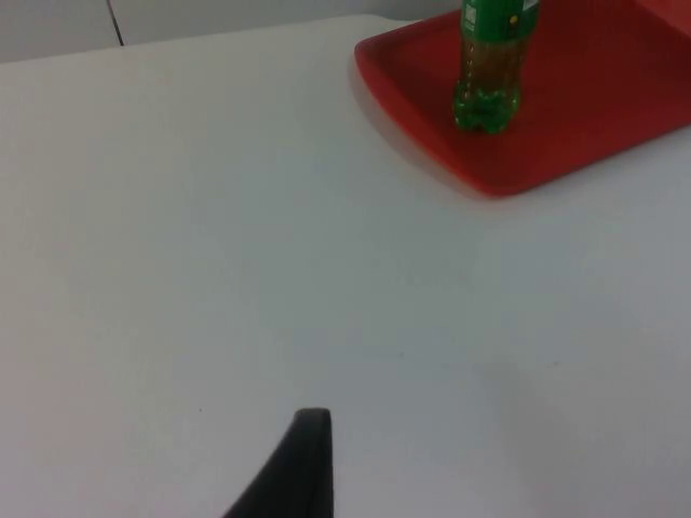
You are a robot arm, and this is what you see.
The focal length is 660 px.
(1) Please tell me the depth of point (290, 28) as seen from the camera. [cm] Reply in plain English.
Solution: About 74.2 cm from the camera.
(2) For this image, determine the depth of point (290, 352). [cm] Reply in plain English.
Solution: Looks like 46.9 cm.
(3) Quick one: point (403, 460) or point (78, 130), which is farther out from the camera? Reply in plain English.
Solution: It's point (78, 130).
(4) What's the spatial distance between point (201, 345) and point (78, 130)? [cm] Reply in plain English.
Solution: Straight line: 29.1 cm.
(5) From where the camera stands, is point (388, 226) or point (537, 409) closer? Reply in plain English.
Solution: Looks like point (537, 409).
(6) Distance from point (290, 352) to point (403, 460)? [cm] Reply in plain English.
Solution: Roughly 11.0 cm in a straight line.
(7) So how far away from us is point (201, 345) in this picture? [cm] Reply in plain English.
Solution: Close to 47.5 cm.
